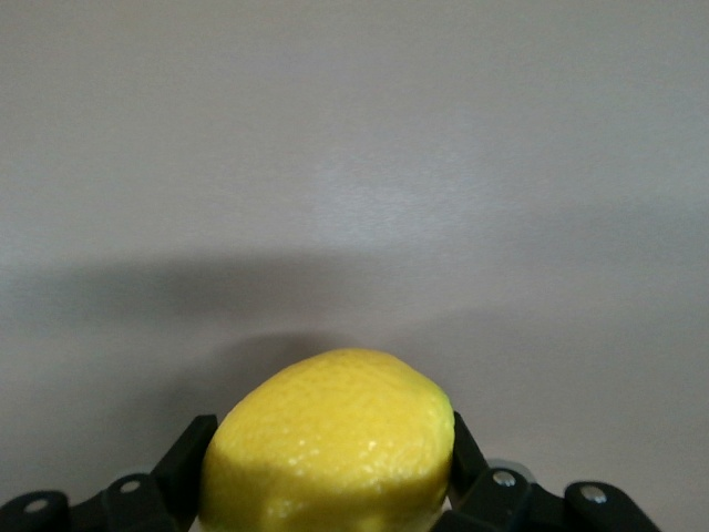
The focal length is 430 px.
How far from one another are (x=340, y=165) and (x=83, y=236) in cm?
11.9

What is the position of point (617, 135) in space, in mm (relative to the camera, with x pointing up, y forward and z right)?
(64, 206, 127)

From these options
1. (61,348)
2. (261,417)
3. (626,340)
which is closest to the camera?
(261,417)

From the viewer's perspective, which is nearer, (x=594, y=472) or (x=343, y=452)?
(x=343, y=452)

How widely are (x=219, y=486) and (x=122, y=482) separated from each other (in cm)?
2.4

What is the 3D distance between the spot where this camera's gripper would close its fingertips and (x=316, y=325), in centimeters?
4.9

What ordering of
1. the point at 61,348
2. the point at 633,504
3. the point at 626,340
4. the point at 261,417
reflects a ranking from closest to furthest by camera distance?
the point at 633,504, the point at 261,417, the point at 61,348, the point at 626,340

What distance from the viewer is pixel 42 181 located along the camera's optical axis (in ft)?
0.61

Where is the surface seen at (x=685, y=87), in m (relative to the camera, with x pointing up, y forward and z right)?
(0.089, 0.208, 0.161)

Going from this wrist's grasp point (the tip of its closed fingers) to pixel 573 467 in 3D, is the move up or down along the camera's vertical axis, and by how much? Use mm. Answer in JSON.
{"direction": "down", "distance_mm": 40}

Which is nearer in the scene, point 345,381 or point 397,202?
point 345,381

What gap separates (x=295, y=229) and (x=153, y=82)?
9.0 centimetres

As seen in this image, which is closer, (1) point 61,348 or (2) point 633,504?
(2) point 633,504

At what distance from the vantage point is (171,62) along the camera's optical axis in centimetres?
18.8

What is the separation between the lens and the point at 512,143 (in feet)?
0.67

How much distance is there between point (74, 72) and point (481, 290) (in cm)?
20.7

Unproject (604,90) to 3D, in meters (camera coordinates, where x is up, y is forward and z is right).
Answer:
(0.086, 0.205, 0.119)

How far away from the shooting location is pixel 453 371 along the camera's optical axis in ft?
0.67

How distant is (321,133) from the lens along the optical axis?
19.5cm

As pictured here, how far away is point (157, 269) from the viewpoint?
0.631 ft

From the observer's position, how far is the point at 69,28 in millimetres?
185

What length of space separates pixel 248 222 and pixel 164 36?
0.09 meters

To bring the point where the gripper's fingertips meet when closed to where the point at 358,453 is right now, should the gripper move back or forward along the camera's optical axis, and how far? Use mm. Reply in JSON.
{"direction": "back", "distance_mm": 51}

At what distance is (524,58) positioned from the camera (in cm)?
20.1

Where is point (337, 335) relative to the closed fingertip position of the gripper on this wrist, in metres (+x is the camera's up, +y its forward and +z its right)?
(0.028, 0.036, 0.002)

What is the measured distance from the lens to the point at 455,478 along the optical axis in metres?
0.12
